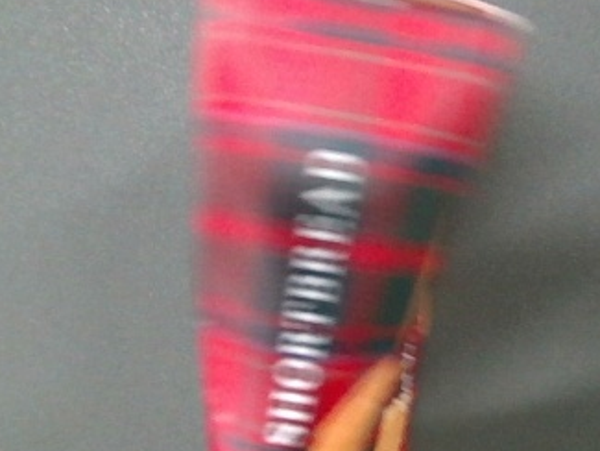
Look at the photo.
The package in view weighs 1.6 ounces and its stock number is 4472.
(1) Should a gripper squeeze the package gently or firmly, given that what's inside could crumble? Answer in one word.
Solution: Gently
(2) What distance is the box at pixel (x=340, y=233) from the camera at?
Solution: 5.4 inches
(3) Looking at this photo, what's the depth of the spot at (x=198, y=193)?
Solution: 8.2 inches
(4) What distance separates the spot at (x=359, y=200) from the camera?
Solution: 5.4 inches
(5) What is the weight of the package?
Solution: 1.6 ounces
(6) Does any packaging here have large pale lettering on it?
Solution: Yes, the package has large pale letters running along its length.
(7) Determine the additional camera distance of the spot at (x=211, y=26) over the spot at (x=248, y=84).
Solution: 2.0 inches
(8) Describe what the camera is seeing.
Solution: A red tartan package labelled "SHORTBREAD" is seen against a plain grey surface. It has a picture of golden biscuits near the bottom of the view, and the image is blurry.
